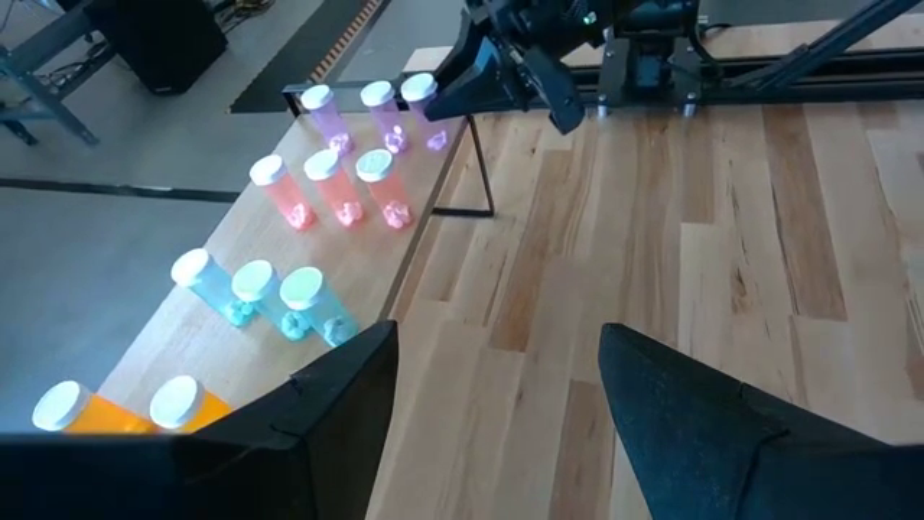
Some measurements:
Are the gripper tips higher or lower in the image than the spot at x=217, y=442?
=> Higher.
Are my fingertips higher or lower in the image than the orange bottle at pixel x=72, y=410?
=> Higher.
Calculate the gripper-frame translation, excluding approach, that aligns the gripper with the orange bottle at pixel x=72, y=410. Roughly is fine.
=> 227 millimetres left, 108 millimetres down.
